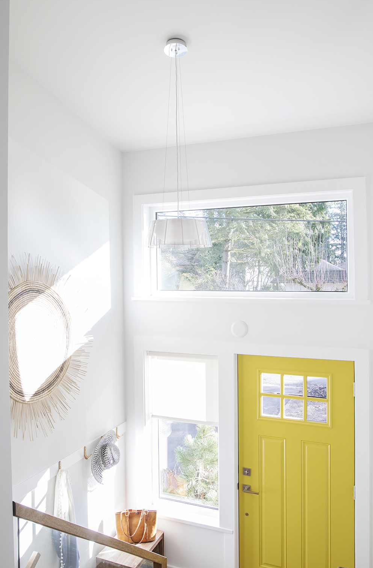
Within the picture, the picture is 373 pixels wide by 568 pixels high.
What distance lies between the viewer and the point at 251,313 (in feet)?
10.3

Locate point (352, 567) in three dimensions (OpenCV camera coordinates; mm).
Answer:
(1136, 1937, 2818)

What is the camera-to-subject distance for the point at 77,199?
293cm

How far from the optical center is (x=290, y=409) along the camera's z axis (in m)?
3.11

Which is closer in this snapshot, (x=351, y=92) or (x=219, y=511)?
(x=351, y=92)

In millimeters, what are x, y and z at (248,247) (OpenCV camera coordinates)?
(464, -263, 3289)

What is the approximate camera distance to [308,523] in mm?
2989

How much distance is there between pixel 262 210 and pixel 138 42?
1.53 metres

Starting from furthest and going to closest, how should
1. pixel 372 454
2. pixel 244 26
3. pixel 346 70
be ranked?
pixel 372 454 > pixel 346 70 > pixel 244 26

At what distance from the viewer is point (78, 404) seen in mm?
2879

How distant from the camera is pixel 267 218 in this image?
3233 millimetres

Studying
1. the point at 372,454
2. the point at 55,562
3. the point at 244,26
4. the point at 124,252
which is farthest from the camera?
the point at 124,252

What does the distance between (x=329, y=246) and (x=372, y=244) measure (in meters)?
0.30

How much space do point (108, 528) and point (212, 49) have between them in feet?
10.4

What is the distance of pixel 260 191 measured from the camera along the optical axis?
313 centimetres

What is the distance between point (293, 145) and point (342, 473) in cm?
228

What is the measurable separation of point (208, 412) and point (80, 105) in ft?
7.50

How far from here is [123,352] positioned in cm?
354

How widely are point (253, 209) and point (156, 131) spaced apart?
88cm

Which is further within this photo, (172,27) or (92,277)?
(92,277)

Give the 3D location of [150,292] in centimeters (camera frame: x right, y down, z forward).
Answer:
(-29, 8, 352)

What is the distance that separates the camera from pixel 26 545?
1.33 metres

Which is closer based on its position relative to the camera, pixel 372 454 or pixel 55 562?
pixel 55 562
